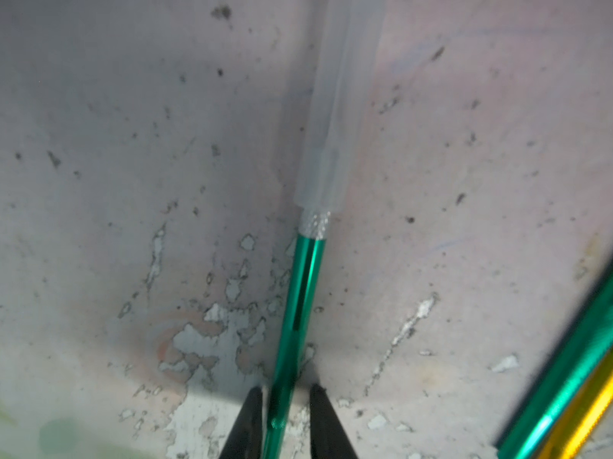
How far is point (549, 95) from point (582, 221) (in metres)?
0.04

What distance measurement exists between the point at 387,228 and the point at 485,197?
0.087 feet

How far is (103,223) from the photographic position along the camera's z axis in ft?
0.24

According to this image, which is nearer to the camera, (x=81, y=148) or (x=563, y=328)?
(x=81, y=148)

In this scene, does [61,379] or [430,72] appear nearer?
[430,72]

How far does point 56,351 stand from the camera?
84 mm

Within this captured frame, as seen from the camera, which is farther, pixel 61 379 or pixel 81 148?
pixel 61 379

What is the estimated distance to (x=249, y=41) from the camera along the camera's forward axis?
62 mm

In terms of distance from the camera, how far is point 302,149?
2.73 inches

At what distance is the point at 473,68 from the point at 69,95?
0.10m

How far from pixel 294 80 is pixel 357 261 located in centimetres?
4.9

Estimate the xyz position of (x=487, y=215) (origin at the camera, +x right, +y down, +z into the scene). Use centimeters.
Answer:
(5.0, -0.3, 7.7)

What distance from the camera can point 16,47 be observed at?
59mm

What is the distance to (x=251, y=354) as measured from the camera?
8.6cm

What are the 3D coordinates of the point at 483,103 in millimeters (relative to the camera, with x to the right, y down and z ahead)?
(43, -29, 68)

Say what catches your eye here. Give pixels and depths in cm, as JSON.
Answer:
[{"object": "green knife", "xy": [300, 298], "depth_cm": 7.7}]

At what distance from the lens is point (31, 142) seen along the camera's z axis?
0.213 ft

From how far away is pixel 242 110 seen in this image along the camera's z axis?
66mm
